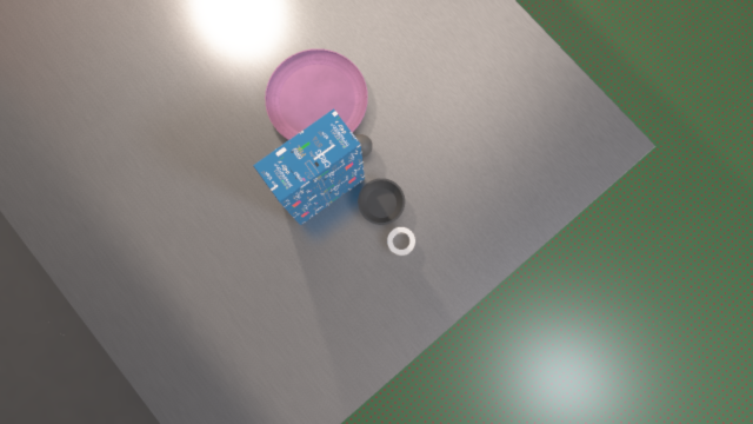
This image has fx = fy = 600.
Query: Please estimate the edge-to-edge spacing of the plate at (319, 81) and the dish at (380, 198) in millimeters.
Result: 94
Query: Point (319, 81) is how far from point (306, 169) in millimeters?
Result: 325
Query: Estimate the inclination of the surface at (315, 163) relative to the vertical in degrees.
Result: 90
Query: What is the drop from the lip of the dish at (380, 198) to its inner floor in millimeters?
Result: 16
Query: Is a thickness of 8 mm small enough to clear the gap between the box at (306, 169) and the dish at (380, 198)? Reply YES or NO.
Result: YES
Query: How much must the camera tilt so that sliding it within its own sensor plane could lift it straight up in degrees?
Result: 80
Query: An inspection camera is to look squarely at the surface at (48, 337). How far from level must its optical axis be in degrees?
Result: 0
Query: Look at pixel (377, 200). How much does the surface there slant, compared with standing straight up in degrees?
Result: 90
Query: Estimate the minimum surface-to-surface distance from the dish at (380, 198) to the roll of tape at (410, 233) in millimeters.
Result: 12
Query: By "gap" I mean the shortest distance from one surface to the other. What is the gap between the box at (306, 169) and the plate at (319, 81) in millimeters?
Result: 14
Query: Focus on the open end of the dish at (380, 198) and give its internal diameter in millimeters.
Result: 78
